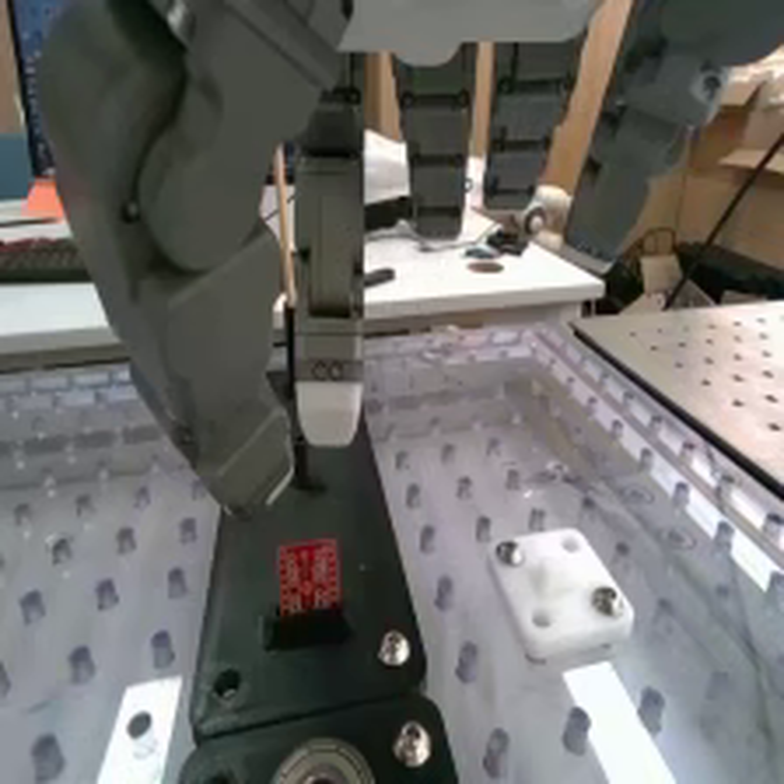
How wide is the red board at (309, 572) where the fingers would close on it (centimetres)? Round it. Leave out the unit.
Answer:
2
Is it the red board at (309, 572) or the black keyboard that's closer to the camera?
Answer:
red board
